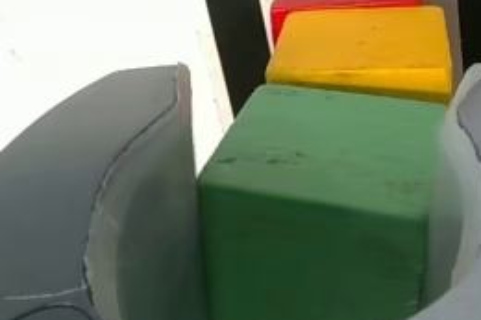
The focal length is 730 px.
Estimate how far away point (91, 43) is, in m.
0.259
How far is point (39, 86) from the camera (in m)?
0.273
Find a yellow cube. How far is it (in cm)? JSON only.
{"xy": [389, 52], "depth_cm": 16.2}
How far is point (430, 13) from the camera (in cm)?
17.8
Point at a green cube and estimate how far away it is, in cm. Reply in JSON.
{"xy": [315, 185], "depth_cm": 12.2}
